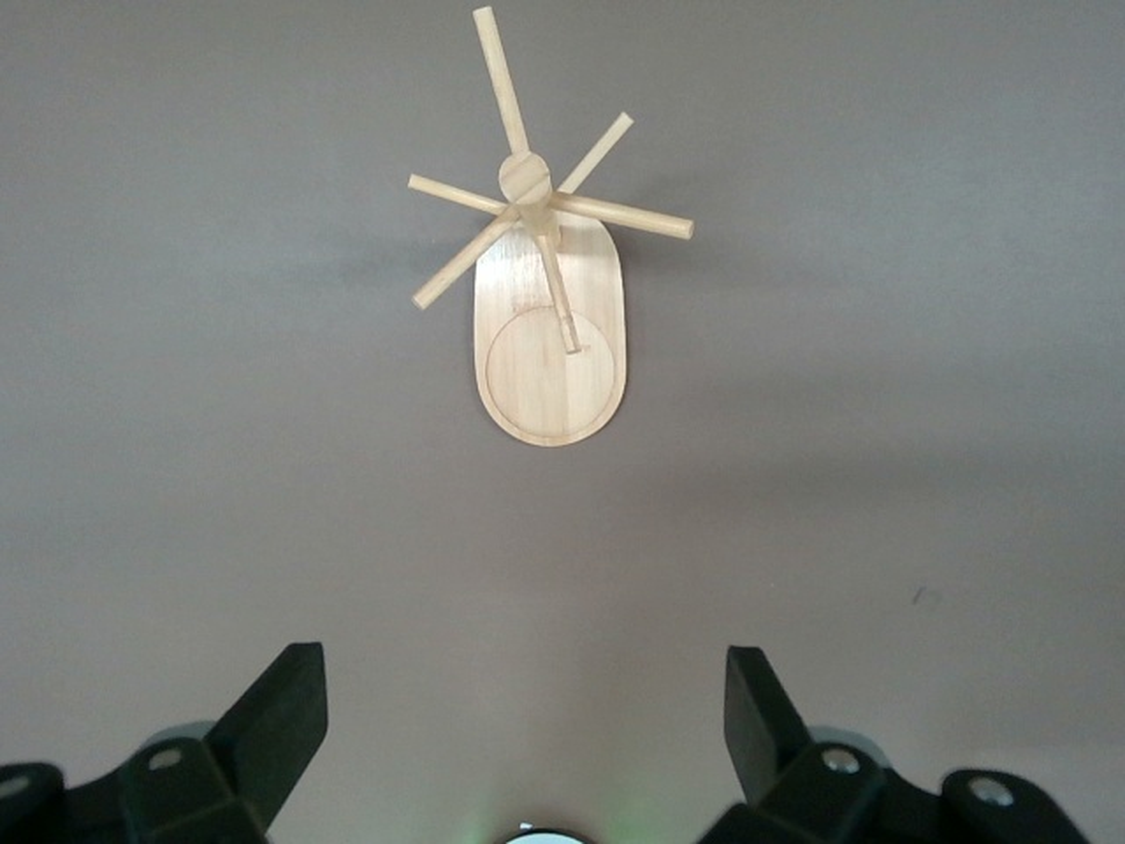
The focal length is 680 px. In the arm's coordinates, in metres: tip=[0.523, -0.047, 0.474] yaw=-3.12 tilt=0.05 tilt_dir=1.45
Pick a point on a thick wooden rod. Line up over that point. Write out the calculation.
Thick wooden rod: at (501, 74)
Going straight down, the gripper lands at: (561, 427)
Gap right in the picture ≈ -0.022 m
Gap up in the picture ≈ 0.223 m
Picture right, in the arm's axes = (cos(yaw), sin(yaw)) = (cos(-3.12), sin(-3.12)) = (-1.000, -0.022)
Picture up, in the arm's axes = (-sin(yaw), cos(yaw)) = (0.022, -1.000)
Move = gap right × picture right + gap up × picture up = -0.022 × (-1.000, -0.022) + 0.223 × (0.022, -1.000) = (0.027, -0.223) m
Target = tip + move = (0.523, -0.047) + (0.027, -0.223) = (0.550, -0.270) m
Length of the move = √(0.027² + (-0.223)²) = 0.225 m
Lined up before moving (within 0.02 m)? 0.225 ≥ 0.02, so no
